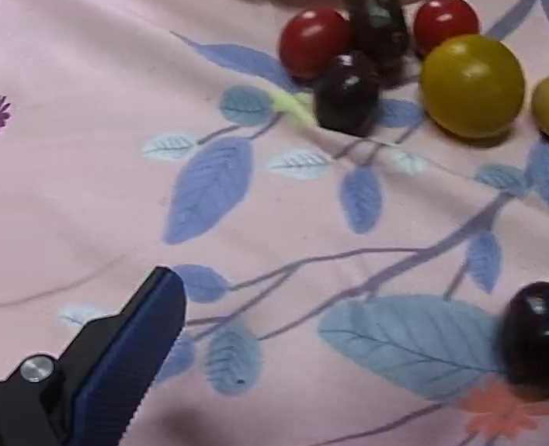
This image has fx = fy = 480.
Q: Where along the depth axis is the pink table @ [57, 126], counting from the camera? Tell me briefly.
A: It's about 210 mm away.
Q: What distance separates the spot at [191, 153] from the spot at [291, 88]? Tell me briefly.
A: approx 50 mm
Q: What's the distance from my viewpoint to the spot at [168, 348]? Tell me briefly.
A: 113 mm, roughly.
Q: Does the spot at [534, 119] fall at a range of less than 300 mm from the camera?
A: Yep.
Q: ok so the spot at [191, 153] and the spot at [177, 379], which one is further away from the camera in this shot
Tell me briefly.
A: The spot at [191, 153] is further.
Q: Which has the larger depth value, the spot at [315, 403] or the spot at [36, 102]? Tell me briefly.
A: That's the spot at [36, 102].
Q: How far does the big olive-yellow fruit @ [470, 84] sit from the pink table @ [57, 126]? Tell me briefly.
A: My estimate is 184 mm.
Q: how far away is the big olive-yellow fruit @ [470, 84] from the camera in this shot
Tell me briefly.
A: Its depth is about 149 mm.
